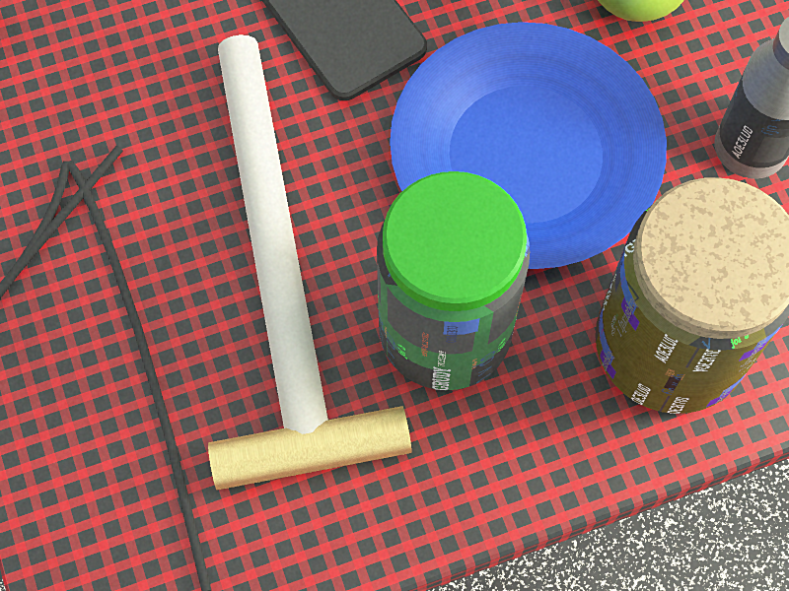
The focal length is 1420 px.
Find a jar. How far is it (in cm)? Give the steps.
Location: (695, 295)
Edges: (617, 265), (779, 327)
Apparent size = sqrt((779 - 617)**2 + (327 - 265)**2) = 173 px
Actual size ~ 8.6 cm
Distance from the camera = focal length * actual size / apparent size = 1420 * 8.6 / 173 = 70.6 cm
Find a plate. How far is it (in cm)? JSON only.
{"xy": [537, 132], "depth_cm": 87.6}
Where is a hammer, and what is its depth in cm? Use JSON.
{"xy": [285, 312], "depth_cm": 81.0}
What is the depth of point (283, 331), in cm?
80.6
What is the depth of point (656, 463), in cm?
80.4
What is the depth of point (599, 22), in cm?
90.9
